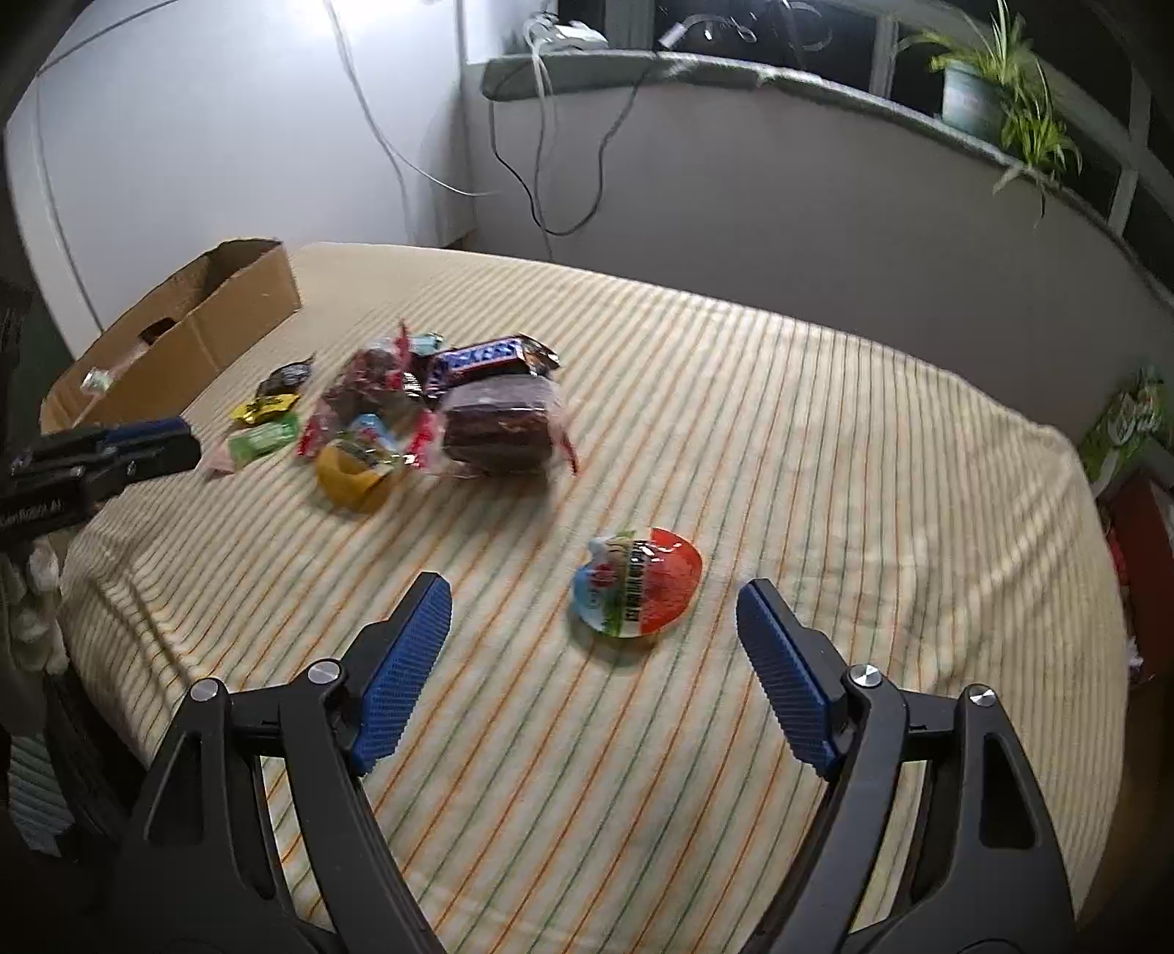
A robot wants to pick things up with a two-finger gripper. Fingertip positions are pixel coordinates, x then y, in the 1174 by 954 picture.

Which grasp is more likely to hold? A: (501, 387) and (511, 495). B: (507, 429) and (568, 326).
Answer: A

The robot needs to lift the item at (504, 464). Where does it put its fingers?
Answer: [[479, 514], [553, 375]]

